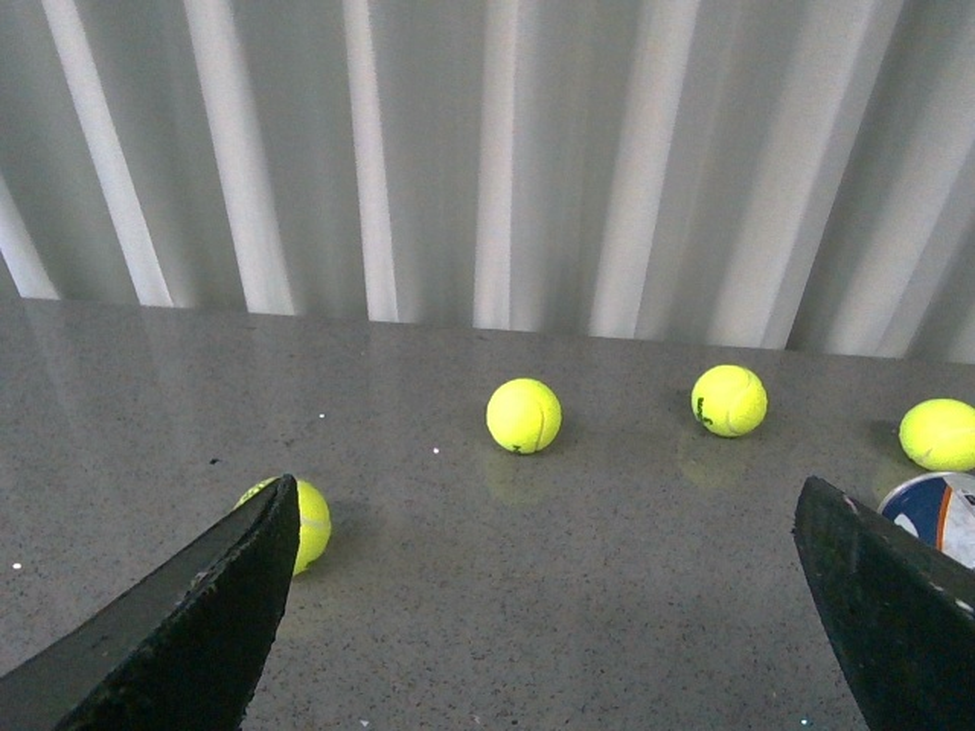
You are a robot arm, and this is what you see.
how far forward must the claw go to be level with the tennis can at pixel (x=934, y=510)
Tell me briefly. About 0.198 m.
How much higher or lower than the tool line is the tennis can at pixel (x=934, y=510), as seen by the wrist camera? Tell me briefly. Move 0.186 m down.
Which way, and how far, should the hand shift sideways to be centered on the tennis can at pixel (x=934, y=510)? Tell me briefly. Probably 0.264 m to the right.
